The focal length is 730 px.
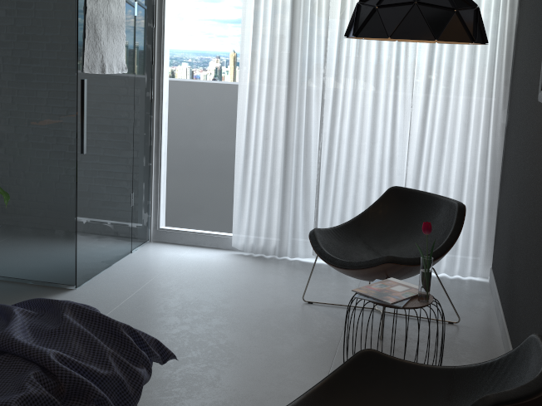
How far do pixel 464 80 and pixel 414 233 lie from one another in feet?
3.84

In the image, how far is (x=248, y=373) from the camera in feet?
11.4

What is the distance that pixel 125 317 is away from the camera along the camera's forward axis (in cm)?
408

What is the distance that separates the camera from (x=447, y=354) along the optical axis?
12.5ft

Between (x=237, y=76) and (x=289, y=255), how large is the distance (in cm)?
135

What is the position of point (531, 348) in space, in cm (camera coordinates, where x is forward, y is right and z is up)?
(225, 79, -44)

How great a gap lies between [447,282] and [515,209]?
113cm

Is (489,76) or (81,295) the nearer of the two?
(81,295)

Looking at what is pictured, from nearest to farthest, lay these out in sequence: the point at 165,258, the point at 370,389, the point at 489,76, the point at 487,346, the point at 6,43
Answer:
the point at 370,389 < the point at 487,346 < the point at 6,43 < the point at 489,76 < the point at 165,258

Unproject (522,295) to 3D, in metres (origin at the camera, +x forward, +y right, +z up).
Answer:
(3.47, 1.18, -0.43)

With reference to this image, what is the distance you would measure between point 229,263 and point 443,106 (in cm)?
182

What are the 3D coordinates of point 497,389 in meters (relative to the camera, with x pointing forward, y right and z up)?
(2.34, 0.72, -0.59)

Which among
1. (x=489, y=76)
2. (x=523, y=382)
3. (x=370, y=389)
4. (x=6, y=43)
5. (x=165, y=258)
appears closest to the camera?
(x=523, y=382)

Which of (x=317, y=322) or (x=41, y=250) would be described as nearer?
(x=317, y=322)

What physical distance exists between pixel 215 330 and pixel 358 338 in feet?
2.52

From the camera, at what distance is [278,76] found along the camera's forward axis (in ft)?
16.7

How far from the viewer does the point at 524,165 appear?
379cm

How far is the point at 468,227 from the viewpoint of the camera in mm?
5011

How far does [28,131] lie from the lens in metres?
4.37

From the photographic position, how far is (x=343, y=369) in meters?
2.60

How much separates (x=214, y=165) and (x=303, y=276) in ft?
3.69

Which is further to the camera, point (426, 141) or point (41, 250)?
point (426, 141)

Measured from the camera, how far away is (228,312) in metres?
4.24
